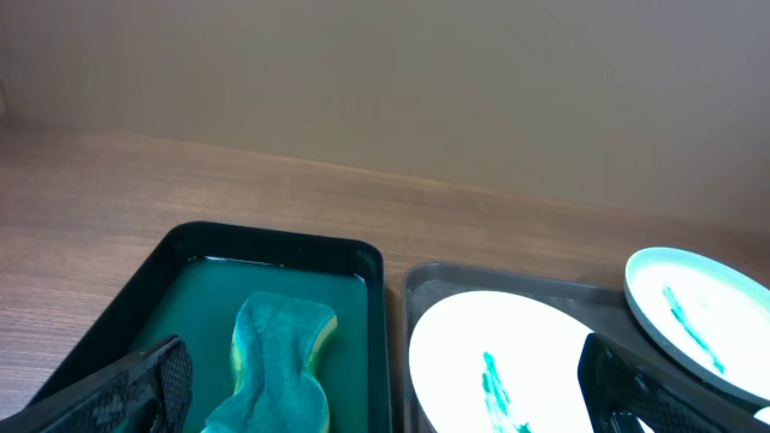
To face the green sponge at pixel <277, 403> head-on, the hand should translate 6.2 cm to the left and 12.5 cm down.
Looking down the gripper's axis, the fingertips are behind the green sponge at pixel <277, 403> by 8.4 cm.
